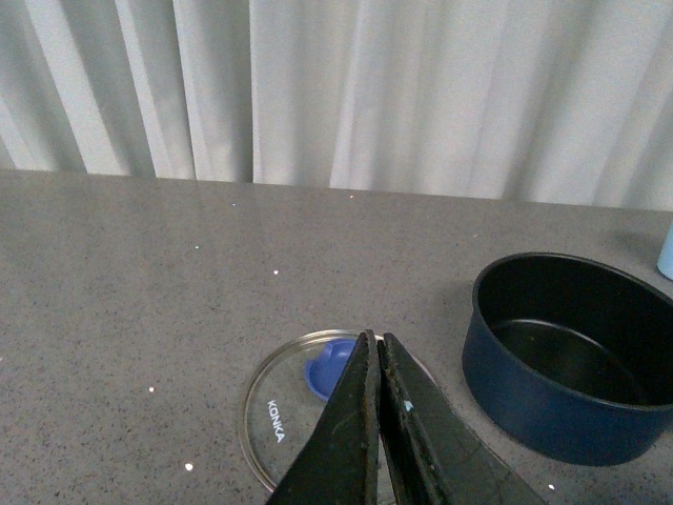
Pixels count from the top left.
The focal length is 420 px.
For my depth test, please say which of the point at (x=151, y=65) and the point at (x=385, y=362) is the farther object. the point at (x=151, y=65)
For my depth test, please say which of the point at (x=146, y=24) and the point at (x=289, y=344) is the farther object. the point at (x=146, y=24)
For my depth test, please say which of the point at (x=510, y=162) and the point at (x=269, y=19) is the farther object. the point at (x=510, y=162)
Range to the point at (x=585, y=142)? Roughly is fine. 609 millimeters
